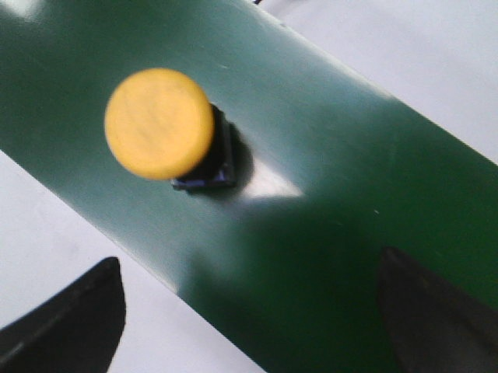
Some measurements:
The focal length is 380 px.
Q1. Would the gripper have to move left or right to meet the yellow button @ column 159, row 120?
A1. left

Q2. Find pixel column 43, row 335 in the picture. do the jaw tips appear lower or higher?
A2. higher

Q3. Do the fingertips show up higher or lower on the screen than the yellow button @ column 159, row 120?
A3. lower

